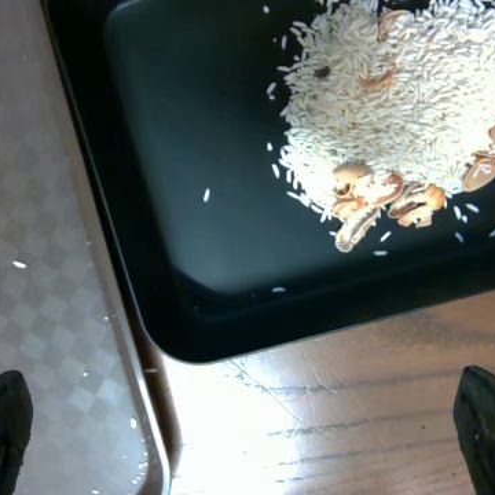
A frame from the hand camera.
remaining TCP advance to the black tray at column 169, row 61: 7in
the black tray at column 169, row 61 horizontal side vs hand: left
